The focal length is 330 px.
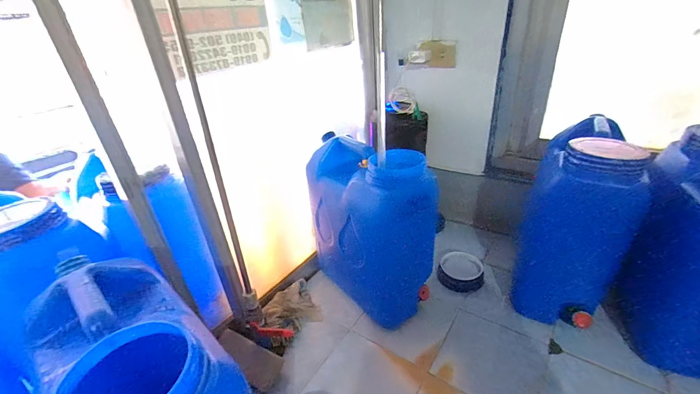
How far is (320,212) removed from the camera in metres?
0.78

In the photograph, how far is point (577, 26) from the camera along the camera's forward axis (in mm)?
1059

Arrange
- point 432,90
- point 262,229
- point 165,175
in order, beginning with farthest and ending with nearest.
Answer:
point 432,90 > point 262,229 > point 165,175

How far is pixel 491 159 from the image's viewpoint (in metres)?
1.02

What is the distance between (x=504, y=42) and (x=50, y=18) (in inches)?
35.43

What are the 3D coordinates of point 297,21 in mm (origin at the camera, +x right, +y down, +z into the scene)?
(-121, -404, 752)

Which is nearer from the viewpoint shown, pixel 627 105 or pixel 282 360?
pixel 282 360

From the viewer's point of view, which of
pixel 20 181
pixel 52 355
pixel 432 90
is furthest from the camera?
pixel 20 181

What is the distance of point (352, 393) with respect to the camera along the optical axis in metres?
0.66

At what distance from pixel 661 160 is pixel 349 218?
27.90 inches

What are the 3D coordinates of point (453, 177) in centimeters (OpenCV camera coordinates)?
(34.6, -6.3, 108.5)

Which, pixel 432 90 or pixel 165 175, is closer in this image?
pixel 165 175

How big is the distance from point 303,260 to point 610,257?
726 millimetres

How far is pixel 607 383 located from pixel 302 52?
959 mm

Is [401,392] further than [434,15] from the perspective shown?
No

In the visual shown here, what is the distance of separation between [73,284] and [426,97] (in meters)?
0.93

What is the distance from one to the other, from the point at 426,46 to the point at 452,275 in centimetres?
63.8

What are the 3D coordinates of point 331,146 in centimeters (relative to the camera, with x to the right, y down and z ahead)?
(-4.4, -12.0, 77.1)

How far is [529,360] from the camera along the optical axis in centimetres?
69.2

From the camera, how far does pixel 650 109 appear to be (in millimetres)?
801

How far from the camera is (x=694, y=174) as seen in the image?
655mm

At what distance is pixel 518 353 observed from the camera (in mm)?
706

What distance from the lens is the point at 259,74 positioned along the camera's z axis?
0.71m
